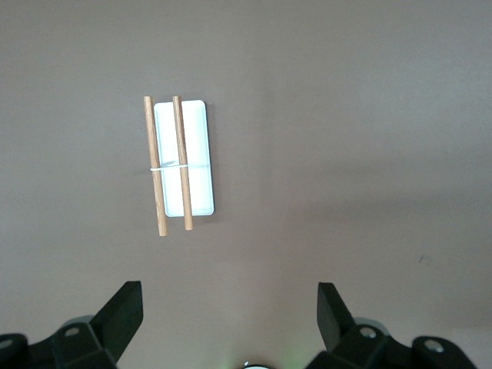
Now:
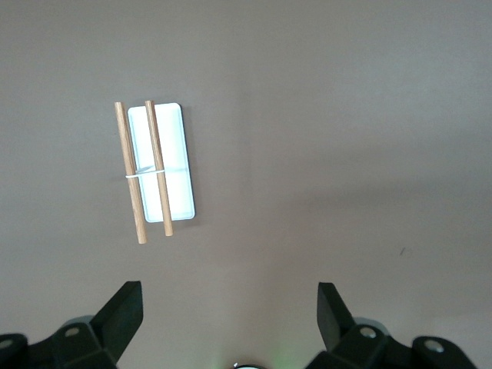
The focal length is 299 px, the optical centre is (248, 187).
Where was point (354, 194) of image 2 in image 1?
[375, 198]
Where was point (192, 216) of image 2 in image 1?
[211, 212]
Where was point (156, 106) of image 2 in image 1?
[183, 102]
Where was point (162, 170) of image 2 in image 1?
[185, 164]
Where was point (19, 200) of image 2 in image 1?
[46, 188]
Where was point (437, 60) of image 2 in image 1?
[466, 65]
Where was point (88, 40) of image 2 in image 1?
[120, 37]
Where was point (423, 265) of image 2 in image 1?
[443, 274]
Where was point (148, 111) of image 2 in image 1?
[175, 106]
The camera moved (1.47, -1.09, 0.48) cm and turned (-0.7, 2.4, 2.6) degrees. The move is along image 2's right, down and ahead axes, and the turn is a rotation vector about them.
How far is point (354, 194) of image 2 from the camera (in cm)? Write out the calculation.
In image 1: (375, 198)
Lens distortion: small
Without the rotation = (375, 198) rotated by (0.7, -2.4, -2.6) degrees = (361, 189)
Parallax in x = 361 − 354 = 7 px, too small to triangulate
Depth ≈ 63.6 cm
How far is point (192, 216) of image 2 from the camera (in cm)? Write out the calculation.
In image 1: (211, 212)
Lens distortion: small
Without the rotation = (211, 212) rotated by (0.7, -2.4, -2.6) degrees = (199, 210)
Parallax in x = 199 − 192 = 7 px, too small to triangulate
Depth ≈ 64.0 cm
